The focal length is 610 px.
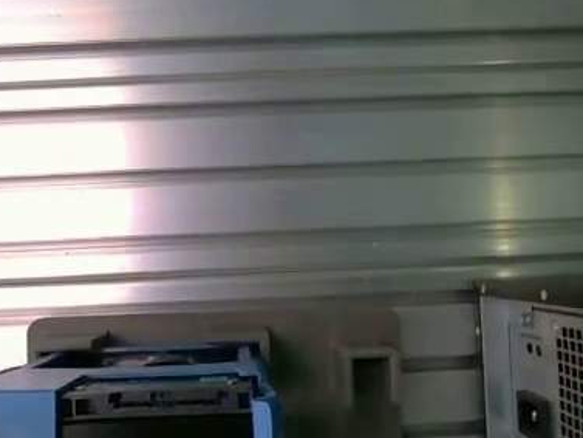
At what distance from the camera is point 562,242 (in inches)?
15.11

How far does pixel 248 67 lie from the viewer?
0.373 m

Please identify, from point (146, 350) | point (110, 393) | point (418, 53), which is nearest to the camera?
point (110, 393)

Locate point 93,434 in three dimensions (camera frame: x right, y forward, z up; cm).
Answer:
(-6.8, 20.2, -7.4)

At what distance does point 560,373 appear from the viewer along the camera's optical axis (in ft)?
1.000

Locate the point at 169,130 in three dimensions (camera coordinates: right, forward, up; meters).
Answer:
(-0.074, 0.366, 0.053)

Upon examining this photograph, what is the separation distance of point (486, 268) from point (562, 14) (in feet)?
0.539

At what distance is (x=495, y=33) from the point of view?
15.31 inches

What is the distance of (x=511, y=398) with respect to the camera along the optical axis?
13.91 inches

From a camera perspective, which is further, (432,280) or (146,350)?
(432,280)

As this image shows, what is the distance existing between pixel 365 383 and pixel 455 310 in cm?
7.2

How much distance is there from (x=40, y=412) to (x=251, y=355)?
0.391 ft

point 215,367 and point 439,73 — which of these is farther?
point 439,73

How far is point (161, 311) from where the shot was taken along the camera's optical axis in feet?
1.171

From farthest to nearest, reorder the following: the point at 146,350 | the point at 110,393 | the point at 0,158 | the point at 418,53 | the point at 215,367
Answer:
the point at 418,53, the point at 0,158, the point at 146,350, the point at 215,367, the point at 110,393

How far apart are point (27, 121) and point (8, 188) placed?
41 millimetres

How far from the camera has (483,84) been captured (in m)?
0.386

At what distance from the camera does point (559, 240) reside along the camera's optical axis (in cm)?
38.4

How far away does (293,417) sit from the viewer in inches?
13.99

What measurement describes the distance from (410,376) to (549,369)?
0.082 m

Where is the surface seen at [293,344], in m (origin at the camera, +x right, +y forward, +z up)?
(0.001, 0.359, -0.074)

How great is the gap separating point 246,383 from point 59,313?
18.4 centimetres

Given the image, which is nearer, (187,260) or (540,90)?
(187,260)
